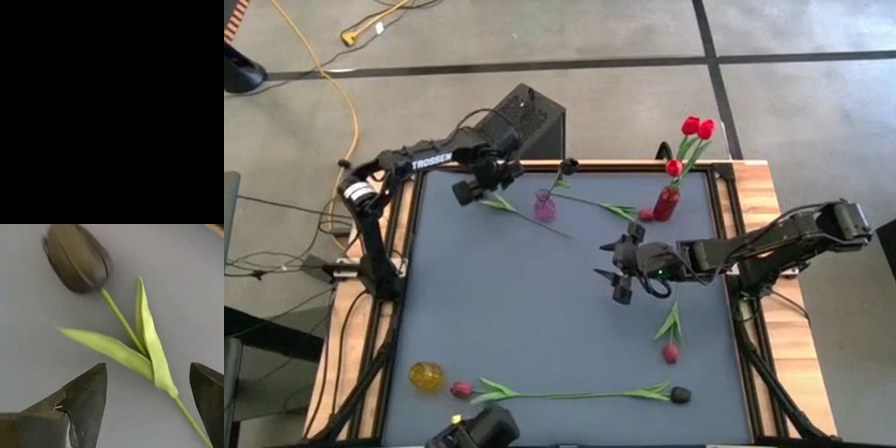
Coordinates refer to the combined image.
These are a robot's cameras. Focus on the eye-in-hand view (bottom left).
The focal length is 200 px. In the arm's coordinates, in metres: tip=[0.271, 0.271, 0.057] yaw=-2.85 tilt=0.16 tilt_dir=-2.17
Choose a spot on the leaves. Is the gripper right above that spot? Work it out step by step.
Leaves: at (144, 345)
Where the gripper would land: (136, 348)
Offset right in the image ≈ 0.007 m
Offset up in the image ≈ 0.001 m
Image right, in the arm's axes = (cos(yaw), sin(yaw)) = (cos(-2.85), sin(-2.85)) = (-0.958, -0.287)
Image up, in the arm's axes = (-sin(yaw), cos(yaw)) = (0.287, -0.958)
Move = offset right × image right + offset up × image up = 0.007 × (-0.958, -0.287) + 0.001 × (0.287, -0.958) = (-0.006, -0.003) m
Target = tip + move = (0.271, 0.271) + (-0.006, -0.003) = (0.265, 0.268) m
Length of the move = √((-0.006)² + (-0.003)²) = 0.007 m
Lined up (within 0.02 m)? 0.007 < 0.02, so yes
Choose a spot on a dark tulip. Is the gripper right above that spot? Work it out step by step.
Dark tulip: at (77, 264)
Where the gripper would land: (136, 348)
Offset right in the image ≈ -0.038 m
Offset up in the image ≈ 0.058 m
Image right, in the arm's axes = (cos(yaw), sin(yaw)) = (cos(-2.85), sin(-2.85)) = (-0.958, -0.287)
Image up, in the arm's axes = (-sin(yaw), cos(yaw)) = (0.287, -0.958)
Move = offset right × image right + offset up × image up = -0.038 × (-0.958, -0.287) + 0.058 × (0.287, -0.958) = (0.053, -0.045) m
Target = tip + move = (0.271, 0.271) + (0.053, -0.045) = (0.324, 0.226) m
Length of the move = √(0.053² + (-0.045)²) = 0.070 m
Lined up (within 0.02 m)? 0.070 ≥ 0.02, so no
